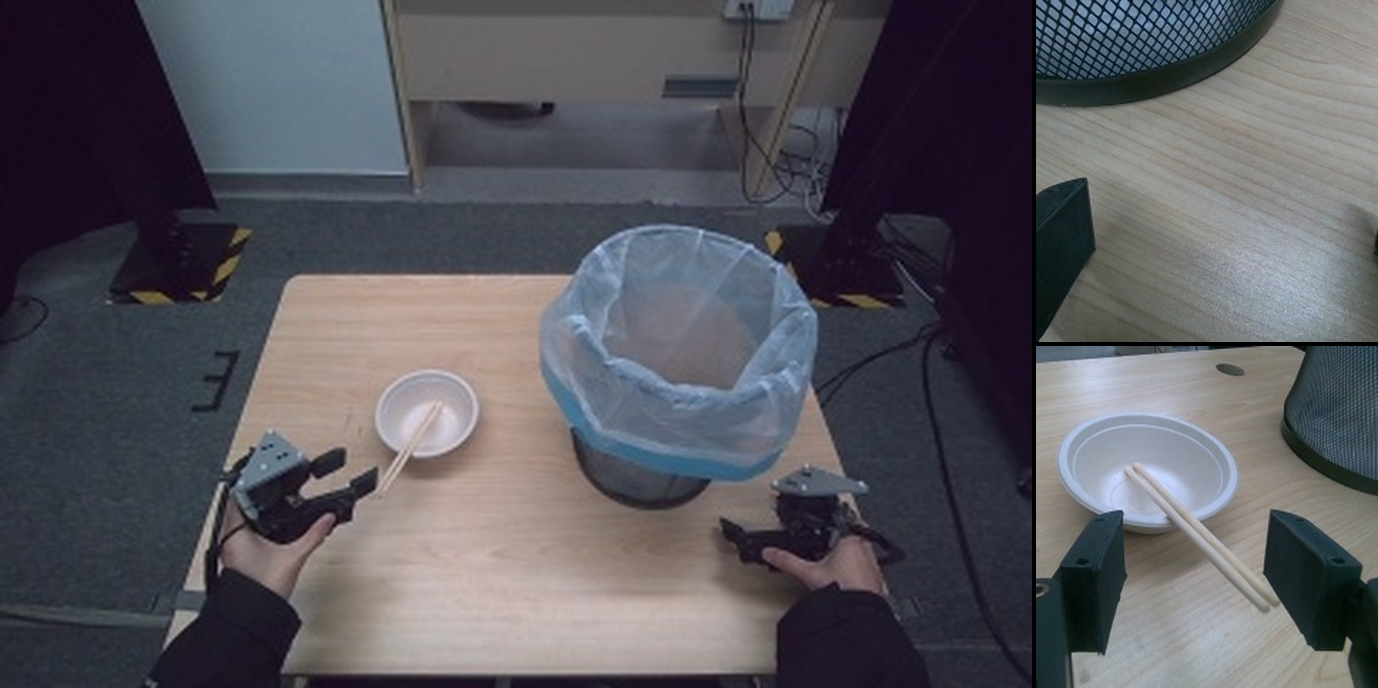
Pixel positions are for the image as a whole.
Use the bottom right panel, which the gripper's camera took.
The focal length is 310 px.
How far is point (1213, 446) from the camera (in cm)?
25.1
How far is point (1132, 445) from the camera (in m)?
0.263
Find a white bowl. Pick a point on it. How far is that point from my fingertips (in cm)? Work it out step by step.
Where the fingertips would meet: at (1190, 537), depth ≈ 11.4 cm
White bowl: at (1098, 462), depth ≈ 24.7 cm
Ahead = object depth - fingertip depth = 24.7 - 11.4 = 13.3 cm
Right of the fingertips ≈ -6.3 cm
Down from the fingertips ≈ -5.1 cm
Straight-line distance = √(ahead² + right² + down²) = √(13.3² + (-6.3)² + (-5.1)²) = 15.6 cm
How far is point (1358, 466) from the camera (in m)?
0.306
